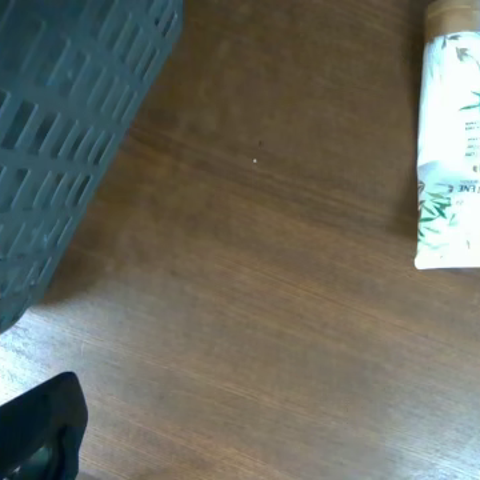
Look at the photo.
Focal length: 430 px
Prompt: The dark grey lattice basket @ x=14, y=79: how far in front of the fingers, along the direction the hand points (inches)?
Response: 5.5in

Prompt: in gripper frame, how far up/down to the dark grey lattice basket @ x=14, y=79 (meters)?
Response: 0.052m up

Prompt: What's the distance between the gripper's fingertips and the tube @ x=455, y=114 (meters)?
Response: 0.295m

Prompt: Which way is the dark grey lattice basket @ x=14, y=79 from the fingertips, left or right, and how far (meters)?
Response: 0.133m left

